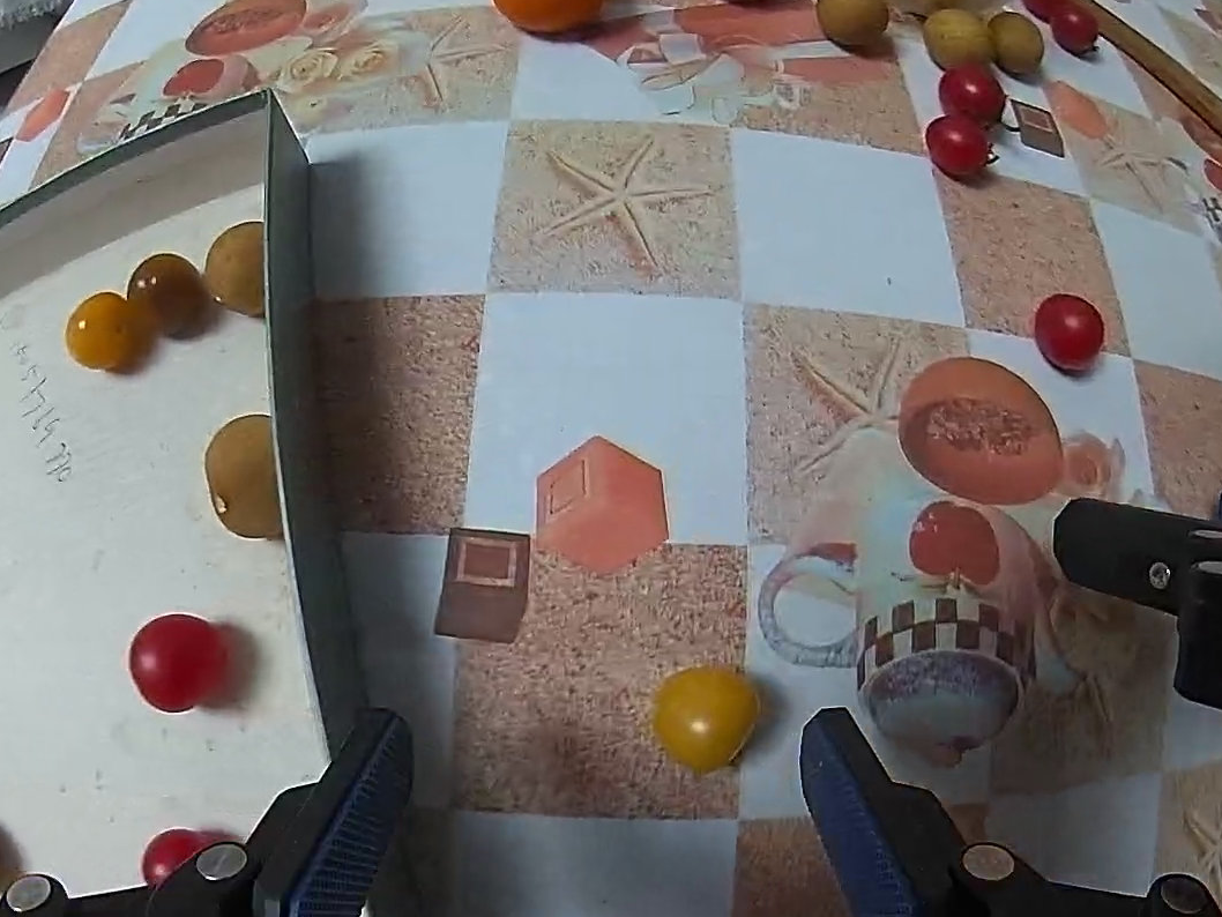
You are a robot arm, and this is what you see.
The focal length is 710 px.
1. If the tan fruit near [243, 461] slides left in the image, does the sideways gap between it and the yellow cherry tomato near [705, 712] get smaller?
No.
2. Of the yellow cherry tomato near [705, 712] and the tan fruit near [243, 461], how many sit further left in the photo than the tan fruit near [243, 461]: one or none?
None.
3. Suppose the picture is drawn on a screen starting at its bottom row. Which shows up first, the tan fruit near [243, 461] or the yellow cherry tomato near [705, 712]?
The yellow cherry tomato.
